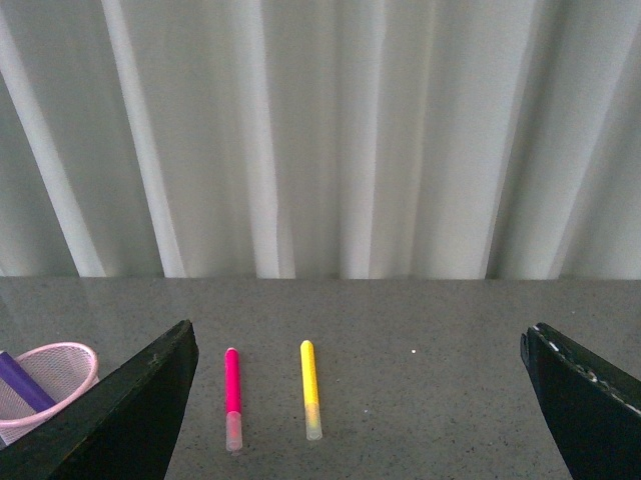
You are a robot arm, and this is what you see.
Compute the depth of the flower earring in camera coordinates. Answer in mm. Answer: The camera can't see the flower earring from here.
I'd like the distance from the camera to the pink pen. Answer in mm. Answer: about 437 mm
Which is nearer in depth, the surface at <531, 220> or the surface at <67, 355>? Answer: the surface at <67, 355>
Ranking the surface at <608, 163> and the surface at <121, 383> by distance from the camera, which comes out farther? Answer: the surface at <608, 163>
